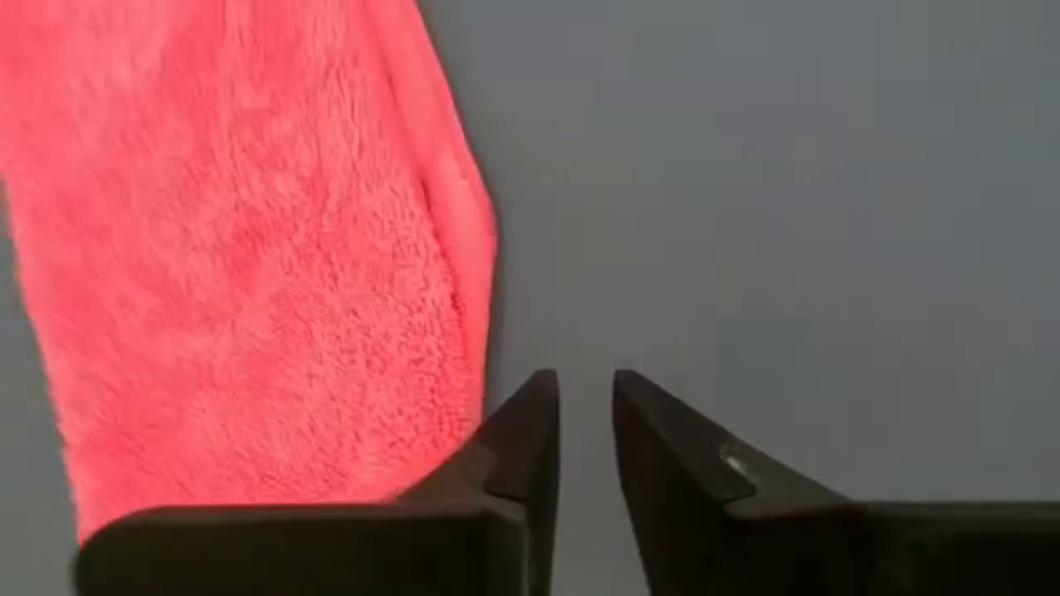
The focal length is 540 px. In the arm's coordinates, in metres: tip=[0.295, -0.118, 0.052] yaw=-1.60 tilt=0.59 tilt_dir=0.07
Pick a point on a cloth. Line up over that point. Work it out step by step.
Cloth: at (247, 249)
Spot straight below the gripper: (581, 406)
Offset right in the image ≈ -0.106 m
Offset up in the image ≈ 0.050 m
Image right, in the arm's axes = (cos(yaw), sin(yaw)) = (cos(-1.60), sin(-1.60)) = (-0.029, -1.000)
Image up, in the arm's axes = (-sin(yaw), cos(yaw)) = (1.000, -0.029)
Move = offset right × image right + offset up × image up = -0.106 × (-0.029, -1.000) + 0.050 × (1.000, -0.029) = (0.053, 0.105) m
Target = tip + move = (0.295, -0.118) + (0.053, 0.105) = (0.348, -0.013) m
Length of the move = √(0.053² + 0.105²) = 0.118 m
Already lined up (within 0.02 m)? 0.118 ≥ 0.02, so no
